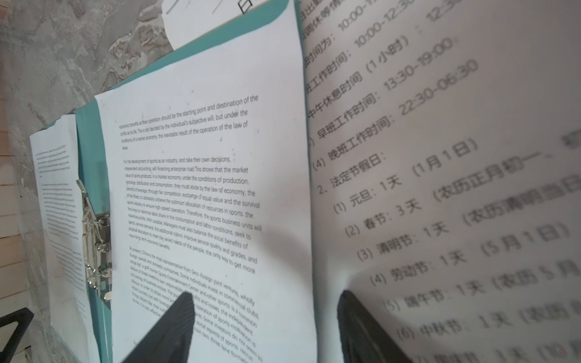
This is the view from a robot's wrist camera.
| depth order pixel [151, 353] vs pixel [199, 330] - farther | Pixel [199, 330] |
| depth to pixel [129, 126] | 16.8 centimetres |
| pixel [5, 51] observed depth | 38.6 centimetres |
